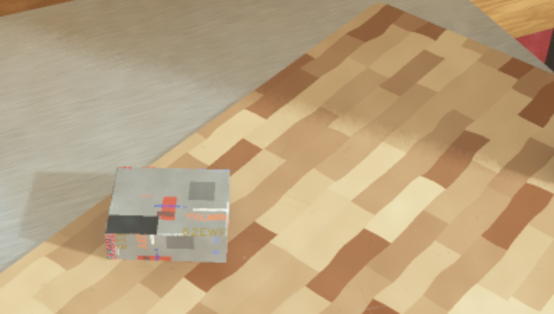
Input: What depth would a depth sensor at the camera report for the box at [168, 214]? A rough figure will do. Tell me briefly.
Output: About 28 inches from the camera.
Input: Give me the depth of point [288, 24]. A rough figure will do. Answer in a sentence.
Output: The depth is 37 inches.
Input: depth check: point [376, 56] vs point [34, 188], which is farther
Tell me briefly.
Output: point [376, 56]
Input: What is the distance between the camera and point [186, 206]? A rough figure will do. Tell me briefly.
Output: 28 inches or so.
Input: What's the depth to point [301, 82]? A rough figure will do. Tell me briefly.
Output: 34 inches, roughly.
